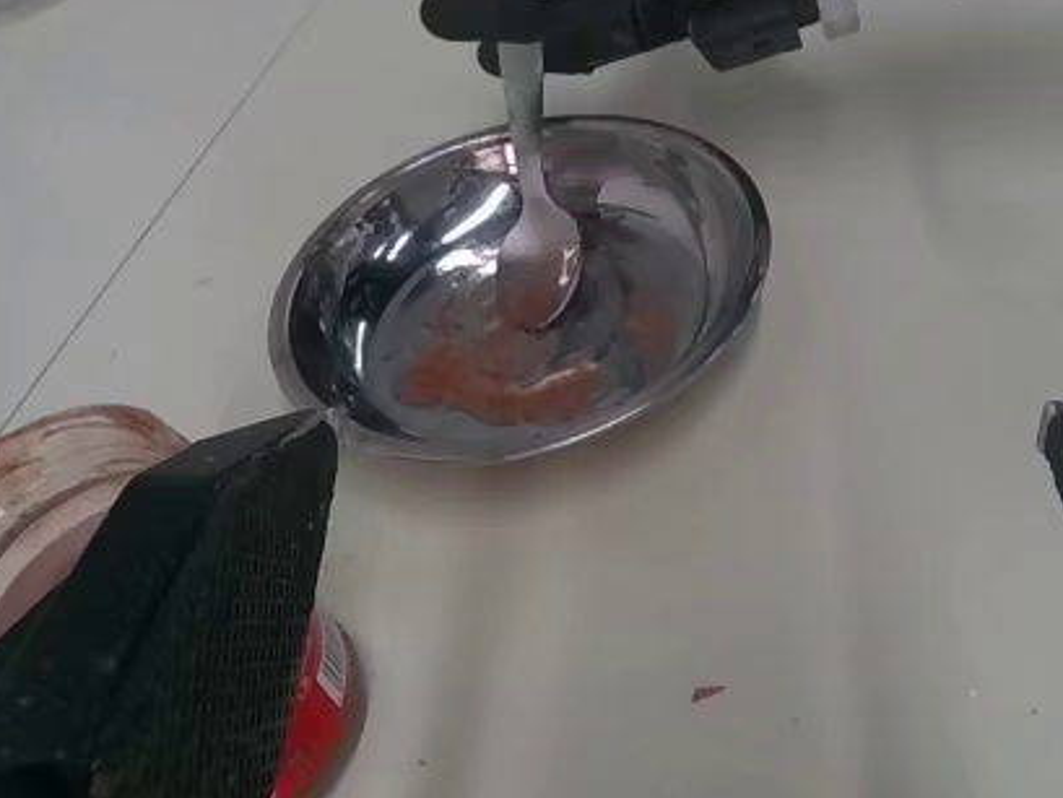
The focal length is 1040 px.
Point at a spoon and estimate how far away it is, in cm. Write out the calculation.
Pixel: (534, 222)
Opposite edges: (540, 50), (540, 328)
Apparent size = 328 - 50 = 278 px
True size ≈ 7.7 cm
Distance = focal length · true size / apparent size = 1040 · 7.7 / 278 = 28.8 cm
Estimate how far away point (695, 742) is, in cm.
20.0
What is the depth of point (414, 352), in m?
0.29
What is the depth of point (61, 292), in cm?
36.0
